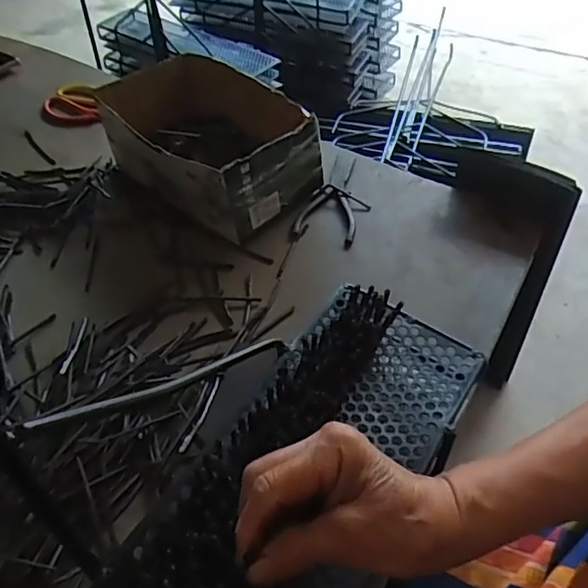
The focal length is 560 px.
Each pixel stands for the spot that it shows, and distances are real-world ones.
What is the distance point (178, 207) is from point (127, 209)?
0.08m

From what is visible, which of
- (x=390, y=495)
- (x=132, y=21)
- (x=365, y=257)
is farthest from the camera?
(x=132, y=21)

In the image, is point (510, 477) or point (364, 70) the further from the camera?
point (364, 70)

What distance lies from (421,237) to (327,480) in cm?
49.1

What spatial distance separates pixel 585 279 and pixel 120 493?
1.33 metres

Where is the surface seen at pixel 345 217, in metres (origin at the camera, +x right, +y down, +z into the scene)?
(0.069, -0.102, 0.744)

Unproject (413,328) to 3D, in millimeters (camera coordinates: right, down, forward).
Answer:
(108, 31, 502)

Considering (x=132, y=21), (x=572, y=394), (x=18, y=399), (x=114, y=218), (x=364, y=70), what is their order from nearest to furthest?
1. (x=18, y=399)
2. (x=114, y=218)
3. (x=572, y=394)
4. (x=132, y=21)
5. (x=364, y=70)

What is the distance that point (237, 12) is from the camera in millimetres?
1931

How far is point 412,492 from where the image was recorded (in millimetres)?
284

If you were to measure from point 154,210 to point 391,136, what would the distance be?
1087mm

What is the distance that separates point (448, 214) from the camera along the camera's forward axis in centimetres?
75.5

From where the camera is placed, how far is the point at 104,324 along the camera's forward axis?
24.47 inches

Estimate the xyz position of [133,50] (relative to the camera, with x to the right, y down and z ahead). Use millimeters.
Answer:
(-528, -797, 1830)

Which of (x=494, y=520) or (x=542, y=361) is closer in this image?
(x=494, y=520)

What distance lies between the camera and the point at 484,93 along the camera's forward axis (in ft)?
7.73

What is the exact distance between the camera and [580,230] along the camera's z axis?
153.8cm

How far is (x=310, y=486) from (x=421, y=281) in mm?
410

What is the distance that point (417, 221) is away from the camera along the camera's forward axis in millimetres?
746

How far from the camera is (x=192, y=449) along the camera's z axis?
0.50m

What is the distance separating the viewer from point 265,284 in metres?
0.66

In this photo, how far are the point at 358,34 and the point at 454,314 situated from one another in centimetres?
167.5

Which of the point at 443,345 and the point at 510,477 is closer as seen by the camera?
the point at 510,477
